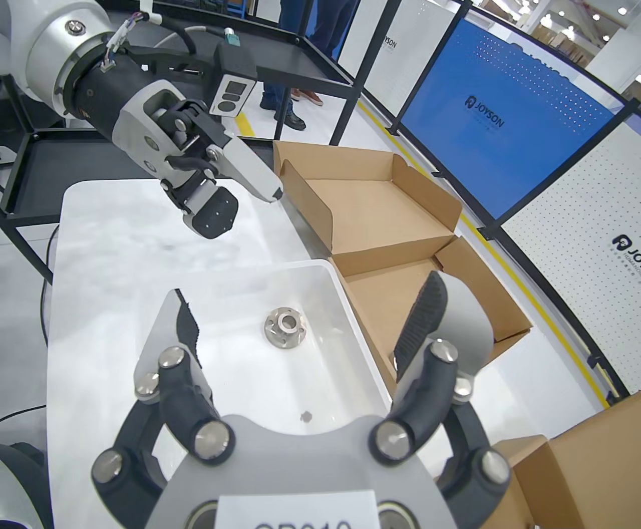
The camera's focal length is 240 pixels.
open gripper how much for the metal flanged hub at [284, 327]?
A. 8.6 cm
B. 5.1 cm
B
